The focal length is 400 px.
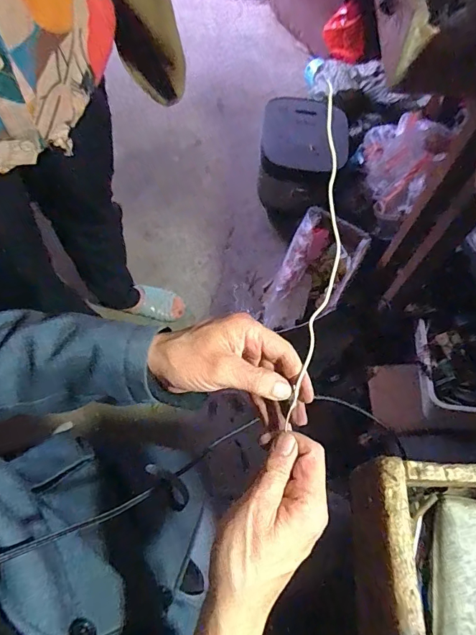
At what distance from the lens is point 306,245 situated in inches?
41.55

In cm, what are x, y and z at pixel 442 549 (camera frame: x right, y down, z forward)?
(18.3, 20.5, 35.0)

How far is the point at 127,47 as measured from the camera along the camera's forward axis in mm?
478

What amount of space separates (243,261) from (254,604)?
1.065 meters

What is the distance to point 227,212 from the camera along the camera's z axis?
1.318 metres

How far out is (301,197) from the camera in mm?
1224

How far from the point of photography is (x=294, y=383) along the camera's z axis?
0.339m

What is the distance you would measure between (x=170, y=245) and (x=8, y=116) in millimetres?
899

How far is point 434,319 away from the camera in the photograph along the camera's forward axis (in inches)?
34.43

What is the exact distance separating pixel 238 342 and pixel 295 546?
15.4cm

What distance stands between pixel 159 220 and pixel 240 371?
3.467 ft

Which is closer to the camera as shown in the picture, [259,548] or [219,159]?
[259,548]

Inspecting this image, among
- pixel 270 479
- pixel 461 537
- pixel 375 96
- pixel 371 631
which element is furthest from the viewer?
pixel 375 96

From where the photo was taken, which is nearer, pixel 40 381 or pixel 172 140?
pixel 40 381

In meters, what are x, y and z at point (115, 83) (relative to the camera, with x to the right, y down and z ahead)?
(-0.423, -0.821, 1.440)

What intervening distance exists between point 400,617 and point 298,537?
0.092 metres

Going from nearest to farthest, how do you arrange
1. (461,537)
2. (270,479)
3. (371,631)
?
(270,479) < (461,537) < (371,631)

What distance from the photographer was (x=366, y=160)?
121.3cm

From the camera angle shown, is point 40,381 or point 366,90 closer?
point 40,381

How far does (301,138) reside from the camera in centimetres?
120.9

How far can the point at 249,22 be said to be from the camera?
1696 mm

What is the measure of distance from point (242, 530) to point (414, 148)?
1120mm

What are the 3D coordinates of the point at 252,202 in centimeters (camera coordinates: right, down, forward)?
(5.2, -37.5, 130.9)
